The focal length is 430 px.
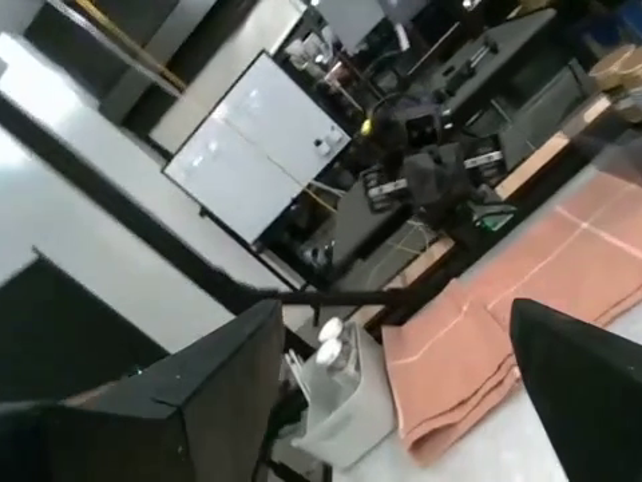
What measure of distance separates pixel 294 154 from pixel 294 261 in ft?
3.11

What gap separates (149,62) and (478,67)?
10.898 feet

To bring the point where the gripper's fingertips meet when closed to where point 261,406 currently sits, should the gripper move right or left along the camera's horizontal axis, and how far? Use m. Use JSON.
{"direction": "left", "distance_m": 0.033}

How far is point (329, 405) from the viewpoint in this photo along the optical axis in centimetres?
71.6

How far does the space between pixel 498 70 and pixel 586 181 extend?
1.537 feet

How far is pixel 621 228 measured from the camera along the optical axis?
48.3 cm

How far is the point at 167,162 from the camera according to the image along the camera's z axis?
3.71 metres

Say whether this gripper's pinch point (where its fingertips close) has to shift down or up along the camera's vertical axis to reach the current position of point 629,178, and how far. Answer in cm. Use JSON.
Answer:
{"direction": "up", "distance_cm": 9.8}

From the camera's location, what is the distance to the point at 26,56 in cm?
367.8

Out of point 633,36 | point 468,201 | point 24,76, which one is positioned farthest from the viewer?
point 24,76

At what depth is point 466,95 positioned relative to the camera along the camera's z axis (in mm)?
996

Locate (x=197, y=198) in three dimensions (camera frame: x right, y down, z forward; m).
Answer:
(-1.018, -0.352, 3.744)

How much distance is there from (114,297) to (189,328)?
542mm

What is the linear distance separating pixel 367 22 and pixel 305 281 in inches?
85.56

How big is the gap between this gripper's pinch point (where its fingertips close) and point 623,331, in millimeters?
400

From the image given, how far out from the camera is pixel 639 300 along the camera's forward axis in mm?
399

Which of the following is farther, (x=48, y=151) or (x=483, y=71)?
(x=483, y=71)

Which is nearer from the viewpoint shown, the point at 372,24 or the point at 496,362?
the point at 496,362

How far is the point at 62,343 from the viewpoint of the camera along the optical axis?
2377 mm

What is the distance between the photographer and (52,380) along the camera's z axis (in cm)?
223.0

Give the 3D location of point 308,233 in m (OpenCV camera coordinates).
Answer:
(-0.095, -0.063, 3.776)

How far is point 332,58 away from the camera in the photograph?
131.12 inches

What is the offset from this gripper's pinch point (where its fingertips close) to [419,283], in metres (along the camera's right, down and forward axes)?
(0.159, 0.057, 0.668)

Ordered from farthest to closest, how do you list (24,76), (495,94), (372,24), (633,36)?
1. (24,76)
2. (372,24)
3. (633,36)
4. (495,94)

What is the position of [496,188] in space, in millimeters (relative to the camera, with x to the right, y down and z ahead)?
(335, -100, 797)

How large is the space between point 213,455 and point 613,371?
6.5cm

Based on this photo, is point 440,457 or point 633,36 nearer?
point 440,457
